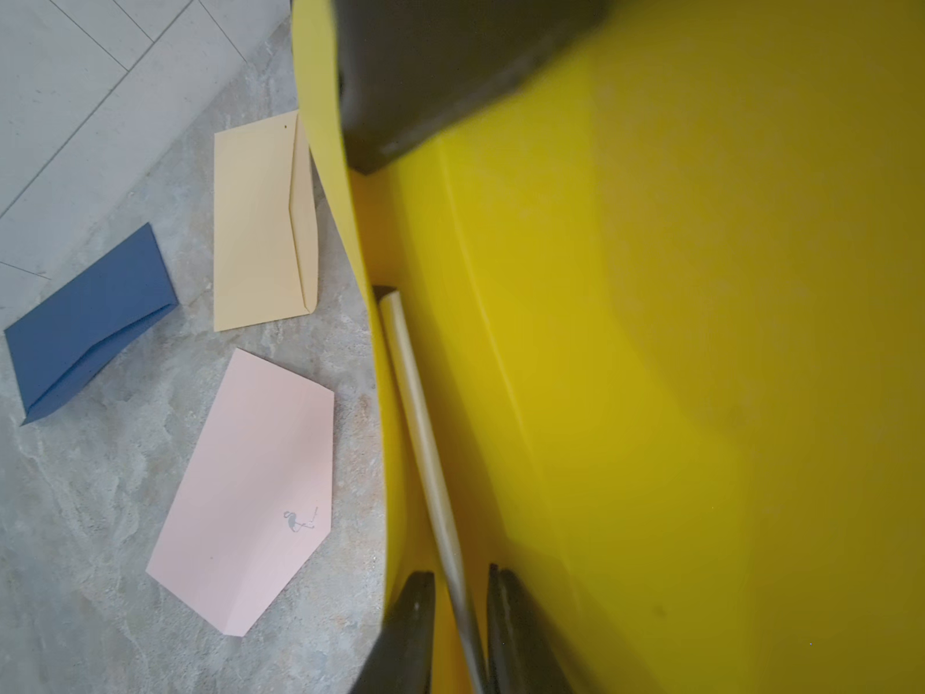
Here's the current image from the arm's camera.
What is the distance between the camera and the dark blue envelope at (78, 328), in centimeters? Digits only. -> 41.6
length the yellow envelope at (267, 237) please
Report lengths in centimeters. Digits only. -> 21.0
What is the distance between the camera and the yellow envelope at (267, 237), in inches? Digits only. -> 15.5
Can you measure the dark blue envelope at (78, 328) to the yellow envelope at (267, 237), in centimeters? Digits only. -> 23.1
